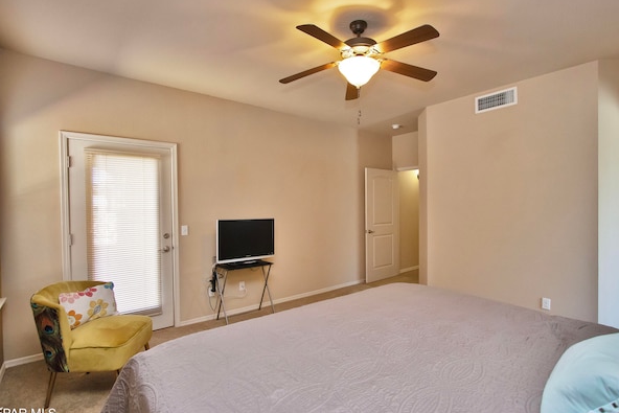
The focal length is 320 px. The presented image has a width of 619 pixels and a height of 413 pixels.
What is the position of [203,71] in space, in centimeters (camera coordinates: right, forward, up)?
(-100, 304, 127)

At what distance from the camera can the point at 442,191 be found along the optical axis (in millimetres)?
3943

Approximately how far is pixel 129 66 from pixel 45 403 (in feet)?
8.93

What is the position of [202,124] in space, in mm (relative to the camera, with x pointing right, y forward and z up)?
(-1233, 3714, 940)

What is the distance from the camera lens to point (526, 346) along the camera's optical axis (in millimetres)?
1478

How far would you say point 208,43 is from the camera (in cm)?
251

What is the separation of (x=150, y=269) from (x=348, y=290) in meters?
2.84

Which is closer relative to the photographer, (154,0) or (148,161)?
(154,0)

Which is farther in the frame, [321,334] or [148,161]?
[148,161]

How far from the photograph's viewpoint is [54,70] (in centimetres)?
290

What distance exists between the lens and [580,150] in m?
2.86

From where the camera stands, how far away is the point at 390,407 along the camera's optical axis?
3.48 feet

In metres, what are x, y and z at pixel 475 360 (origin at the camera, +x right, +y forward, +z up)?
(0.73, 1.36, -0.67)

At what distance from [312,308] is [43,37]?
9.34ft

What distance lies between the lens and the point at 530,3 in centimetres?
198

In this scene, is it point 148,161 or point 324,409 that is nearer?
point 324,409

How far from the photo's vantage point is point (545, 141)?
3083 millimetres

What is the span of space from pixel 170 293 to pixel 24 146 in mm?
1866

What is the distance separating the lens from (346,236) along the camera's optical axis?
16.8ft

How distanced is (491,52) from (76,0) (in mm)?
3025

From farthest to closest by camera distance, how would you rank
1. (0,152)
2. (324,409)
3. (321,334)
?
(0,152)
(321,334)
(324,409)

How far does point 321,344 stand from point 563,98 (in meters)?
3.23

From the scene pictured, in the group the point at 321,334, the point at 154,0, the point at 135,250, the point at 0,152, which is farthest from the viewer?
the point at 135,250
